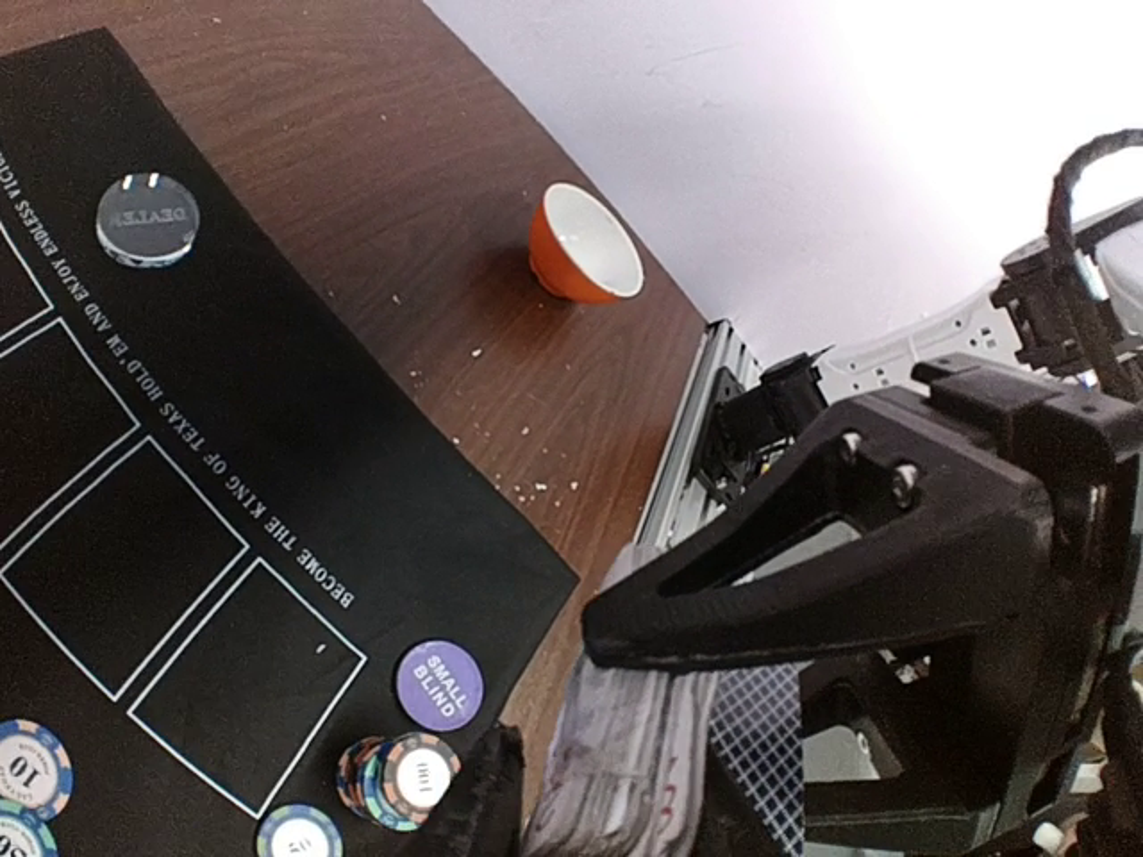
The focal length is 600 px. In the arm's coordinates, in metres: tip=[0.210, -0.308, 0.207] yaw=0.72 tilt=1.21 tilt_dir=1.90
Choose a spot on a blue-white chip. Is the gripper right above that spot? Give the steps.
Blue-white chip: pixel (295, 829)
Where the gripper would land: (593, 753)
Error right in the image ≈ 0.015 m (as if seen from straight overhead; perspective puts the point's pixel left of the landing spot)
Error up in the image ≈ -0.031 m
Image right, in the arm's axes = (cos(yaw), sin(yaw)) = (cos(0.72), sin(0.72)) = (0.752, 0.659)
Image up, in the arm's axes = (-sin(yaw), cos(yaw)) = (-0.659, 0.752)
Move = error right × image right + error up × image up = 0.015 × (0.752, 0.659) + (-0.031) × (-0.659, 0.752) = (0.032, -0.013) m
Target = tip + move = (0.210, -0.308) + (0.032, -0.013) = (0.242, -0.321) m
Distance to move = √(0.032² + (-0.013)²) = 0.035 m
Lined up (within 0.02 m)? 0.035 ≥ 0.02, so no
